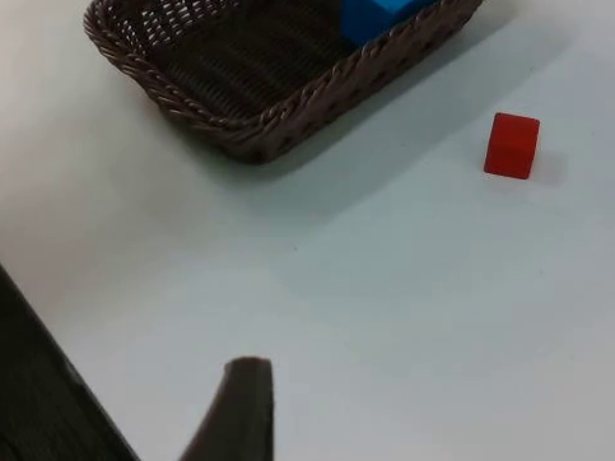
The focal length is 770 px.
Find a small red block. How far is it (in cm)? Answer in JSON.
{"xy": [512, 141], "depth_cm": 49.8}
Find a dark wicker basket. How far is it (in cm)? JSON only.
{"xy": [224, 29], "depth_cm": 62.6}
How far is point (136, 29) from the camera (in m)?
0.586
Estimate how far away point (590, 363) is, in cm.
42.3
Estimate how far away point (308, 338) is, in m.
0.448
